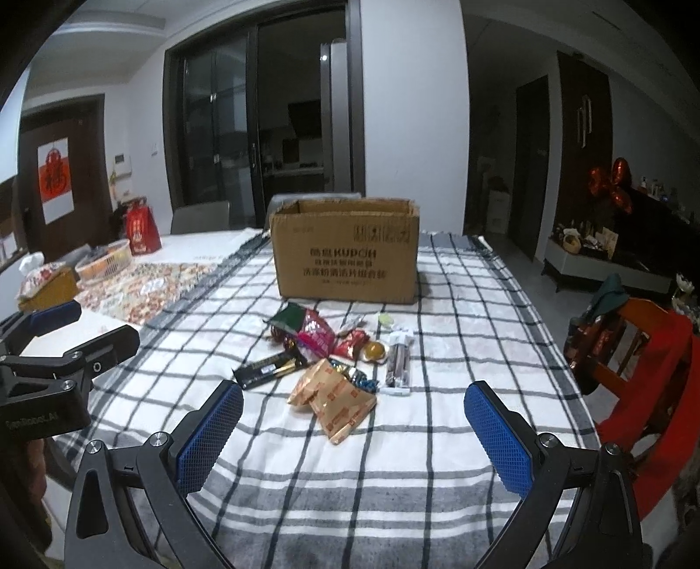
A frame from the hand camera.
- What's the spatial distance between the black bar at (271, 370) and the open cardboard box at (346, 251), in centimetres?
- Roughly 20.6 cm in a straight line.
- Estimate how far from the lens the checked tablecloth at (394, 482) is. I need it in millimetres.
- 197 mm.
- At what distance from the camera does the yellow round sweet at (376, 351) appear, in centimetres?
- Approximately 33.5 cm.
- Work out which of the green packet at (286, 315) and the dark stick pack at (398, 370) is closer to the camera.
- the dark stick pack
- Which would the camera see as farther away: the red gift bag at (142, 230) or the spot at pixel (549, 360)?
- It would be the red gift bag at (142, 230).
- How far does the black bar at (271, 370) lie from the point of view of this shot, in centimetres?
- About 31.2 cm.
